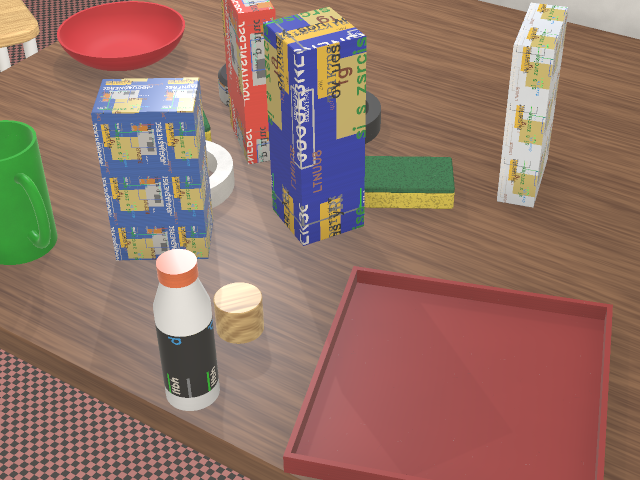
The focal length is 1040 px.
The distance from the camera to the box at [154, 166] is 915 mm.
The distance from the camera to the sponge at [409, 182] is 1031 mm.
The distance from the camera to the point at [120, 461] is 1857 mm.
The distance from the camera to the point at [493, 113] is 1184 mm.
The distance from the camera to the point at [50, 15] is 3327 mm.
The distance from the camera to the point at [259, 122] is 1080 mm.
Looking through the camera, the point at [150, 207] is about 942 mm away.
